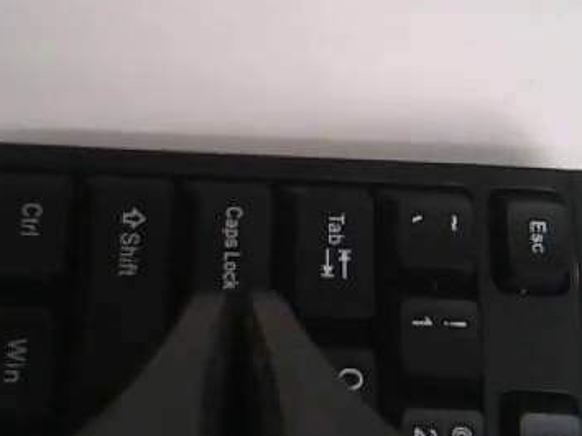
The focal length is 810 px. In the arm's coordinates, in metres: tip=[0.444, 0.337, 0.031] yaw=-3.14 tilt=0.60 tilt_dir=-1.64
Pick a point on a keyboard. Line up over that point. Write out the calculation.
Keyboard: at (462, 292)
Spot straight below the gripper: (217, 384)
Error right in the image ~ 0.044 m
Error up in the image ~ 0.018 m
Image right, in the arm's axes = (cos(yaw), sin(yaw)) = (cos(-3.14), sin(-3.14)) = (-1.000, -0.002)
Image up, in the arm's axes = (-sin(yaw), cos(yaw)) = (0.002, -1.000)
Move = error right * image right + error up * image up = 0.044 * (-1.000, -0.002) + 0.018 * (0.002, -1.000) = (-0.044, -0.018) m
Goal = tip + move = (0.444, 0.337) + (-0.044, -0.018) = (0.400, 0.319) m
Distance to move = sqrt((-0.044)**2 + (-0.018)**2) = 0.048 m
Lined up already (within 0.02 m)? 0.048 >= 0.02, so no
